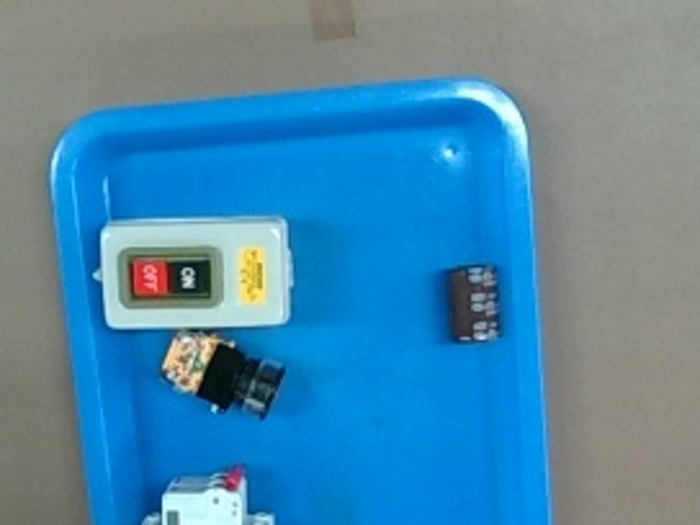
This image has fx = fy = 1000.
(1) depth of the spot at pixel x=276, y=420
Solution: ~0.593 m
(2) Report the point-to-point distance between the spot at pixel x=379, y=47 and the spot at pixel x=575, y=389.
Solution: ~0.230 m
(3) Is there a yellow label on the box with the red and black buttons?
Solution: Yes, there is.
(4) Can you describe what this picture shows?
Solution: A few electrical parts, including a grey switch box and a dark cylindrical component, are spread out on a blue tray resting on a brown surface.
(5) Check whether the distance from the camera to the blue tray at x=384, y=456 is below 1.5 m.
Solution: yes
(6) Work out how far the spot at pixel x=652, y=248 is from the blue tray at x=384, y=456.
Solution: ~0.199 m
